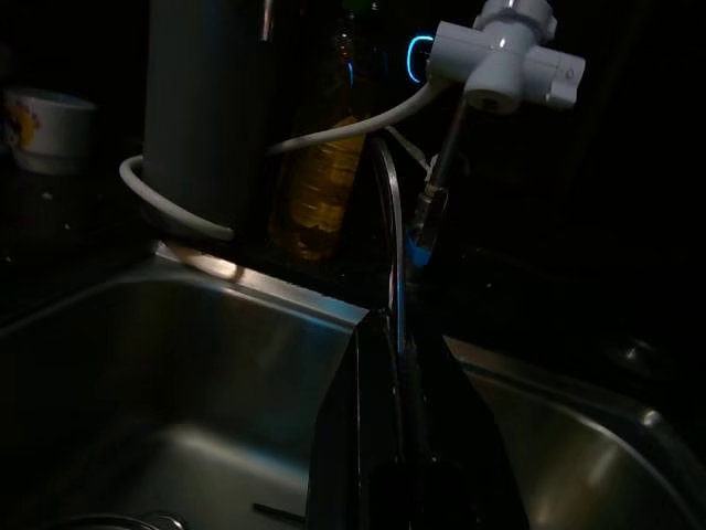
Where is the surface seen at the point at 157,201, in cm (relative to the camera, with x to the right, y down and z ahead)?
(-16.4, -4.8, 37.7)

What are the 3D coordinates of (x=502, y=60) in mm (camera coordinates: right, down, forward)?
(75, -99, 223)

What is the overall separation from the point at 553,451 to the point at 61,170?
1.819 ft

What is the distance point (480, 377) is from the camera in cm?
38.7

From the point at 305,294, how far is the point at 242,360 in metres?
0.090

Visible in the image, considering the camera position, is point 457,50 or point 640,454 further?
point 640,454

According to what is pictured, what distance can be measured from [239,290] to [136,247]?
4.02 inches

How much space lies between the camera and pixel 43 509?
1.166 feet

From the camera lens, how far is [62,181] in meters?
0.466

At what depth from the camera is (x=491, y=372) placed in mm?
392

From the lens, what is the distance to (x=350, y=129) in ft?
1.181

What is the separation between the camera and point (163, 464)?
0.431 meters

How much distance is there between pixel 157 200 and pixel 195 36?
0.135 metres

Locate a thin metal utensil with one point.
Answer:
(396,221)

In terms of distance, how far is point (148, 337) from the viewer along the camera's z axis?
1.329ft

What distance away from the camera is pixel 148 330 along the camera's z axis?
1.323 ft

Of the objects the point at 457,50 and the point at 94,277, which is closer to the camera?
the point at 457,50
